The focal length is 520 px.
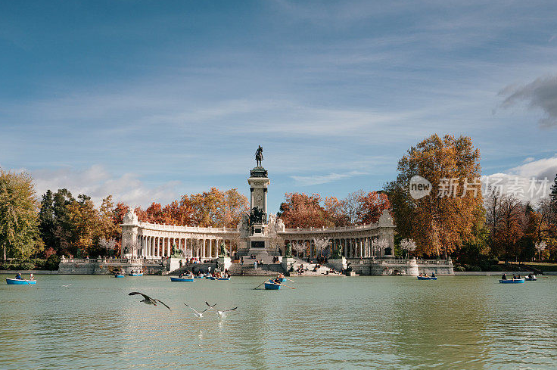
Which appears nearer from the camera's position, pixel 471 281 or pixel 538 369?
pixel 538 369

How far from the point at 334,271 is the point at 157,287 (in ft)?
96.5

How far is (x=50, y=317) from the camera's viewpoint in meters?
24.2

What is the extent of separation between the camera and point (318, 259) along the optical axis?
76442mm

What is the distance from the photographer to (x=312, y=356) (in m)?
16.1

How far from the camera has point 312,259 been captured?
7987cm

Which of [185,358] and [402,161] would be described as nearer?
[185,358]

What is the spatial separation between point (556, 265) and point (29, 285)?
71.1 metres

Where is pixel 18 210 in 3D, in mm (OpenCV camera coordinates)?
(-37176, 3685, 73968)

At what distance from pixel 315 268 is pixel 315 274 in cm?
200

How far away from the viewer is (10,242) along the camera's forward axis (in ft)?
239

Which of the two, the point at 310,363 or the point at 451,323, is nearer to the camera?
the point at 310,363

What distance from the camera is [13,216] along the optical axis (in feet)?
240

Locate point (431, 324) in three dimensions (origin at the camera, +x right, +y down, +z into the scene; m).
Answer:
(6.49, 5.93, 22.03)

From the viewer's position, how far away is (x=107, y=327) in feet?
69.7

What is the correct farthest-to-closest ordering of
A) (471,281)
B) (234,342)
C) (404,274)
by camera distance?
(404,274)
(471,281)
(234,342)

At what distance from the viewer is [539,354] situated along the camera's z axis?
16.4m

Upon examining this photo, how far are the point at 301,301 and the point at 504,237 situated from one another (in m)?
55.9

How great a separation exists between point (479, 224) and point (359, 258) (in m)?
19.6

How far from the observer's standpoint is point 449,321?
912 inches

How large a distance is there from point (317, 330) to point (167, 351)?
259 inches

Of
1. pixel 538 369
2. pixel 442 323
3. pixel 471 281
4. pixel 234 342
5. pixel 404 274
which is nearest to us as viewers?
pixel 538 369

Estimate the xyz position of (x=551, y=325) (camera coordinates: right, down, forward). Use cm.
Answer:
(1154, 595, 2202)
